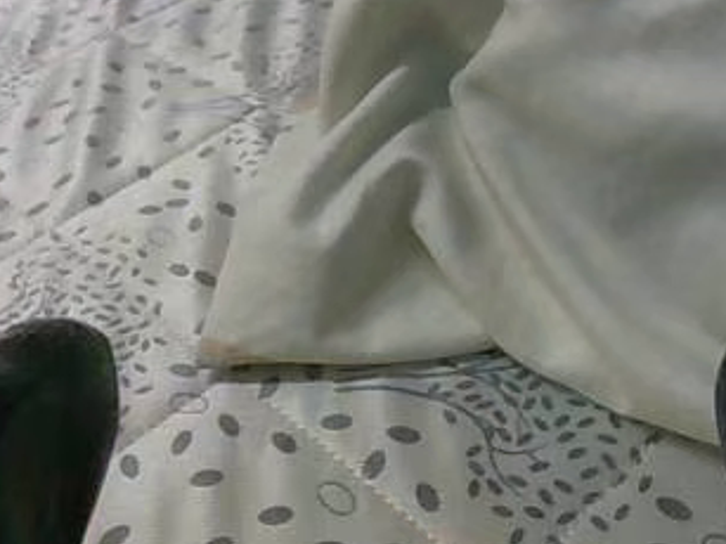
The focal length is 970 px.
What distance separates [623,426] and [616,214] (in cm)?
5.6

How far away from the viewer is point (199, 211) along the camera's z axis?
330 mm

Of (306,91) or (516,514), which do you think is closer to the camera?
(516,514)

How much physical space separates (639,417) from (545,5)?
0.107 meters

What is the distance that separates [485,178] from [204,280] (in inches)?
3.83

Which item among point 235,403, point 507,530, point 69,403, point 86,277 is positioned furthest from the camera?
point 86,277

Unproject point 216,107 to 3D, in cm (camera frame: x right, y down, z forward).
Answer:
(-5.7, -6.4, 37.8)

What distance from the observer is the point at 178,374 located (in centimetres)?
27.8

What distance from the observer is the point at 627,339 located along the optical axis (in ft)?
0.815

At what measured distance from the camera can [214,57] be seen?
15.95 inches

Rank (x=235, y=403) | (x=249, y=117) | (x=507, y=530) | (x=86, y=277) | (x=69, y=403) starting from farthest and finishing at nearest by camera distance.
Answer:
(x=249, y=117) > (x=86, y=277) > (x=235, y=403) > (x=507, y=530) > (x=69, y=403)

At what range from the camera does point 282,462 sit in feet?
0.829

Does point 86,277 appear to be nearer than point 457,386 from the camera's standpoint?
No

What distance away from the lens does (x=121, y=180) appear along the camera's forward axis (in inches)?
13.72

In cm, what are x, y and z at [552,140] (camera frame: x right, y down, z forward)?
(4.8, -3.3, 24.7)

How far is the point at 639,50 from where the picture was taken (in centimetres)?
22.5

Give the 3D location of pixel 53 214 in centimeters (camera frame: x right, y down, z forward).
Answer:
(-10.9, -2.0, 33.8)

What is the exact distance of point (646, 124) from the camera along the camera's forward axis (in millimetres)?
228

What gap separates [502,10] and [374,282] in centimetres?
8.0

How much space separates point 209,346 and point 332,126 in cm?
7.2

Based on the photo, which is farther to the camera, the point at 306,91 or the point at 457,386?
the point at 306,91

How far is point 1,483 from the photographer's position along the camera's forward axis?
7.2cm

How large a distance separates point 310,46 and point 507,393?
19.9cm
